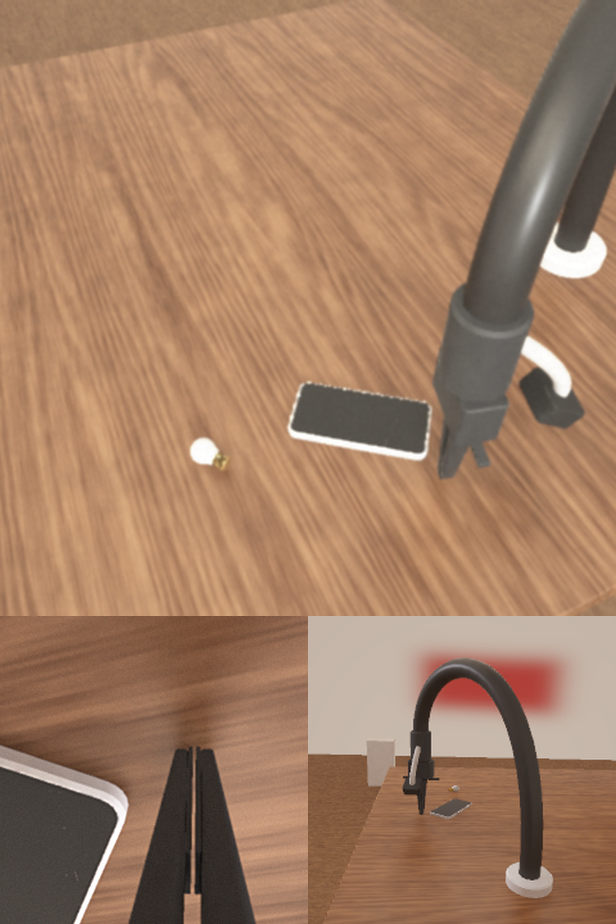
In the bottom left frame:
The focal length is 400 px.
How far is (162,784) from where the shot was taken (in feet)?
0.429

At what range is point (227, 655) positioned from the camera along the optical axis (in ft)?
0.335

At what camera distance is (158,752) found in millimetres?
123

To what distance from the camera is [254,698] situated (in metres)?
0.108

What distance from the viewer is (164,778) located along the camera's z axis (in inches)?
5.08

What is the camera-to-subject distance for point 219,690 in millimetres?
108

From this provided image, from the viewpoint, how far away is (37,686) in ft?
0.376

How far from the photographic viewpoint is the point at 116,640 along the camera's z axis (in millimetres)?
103
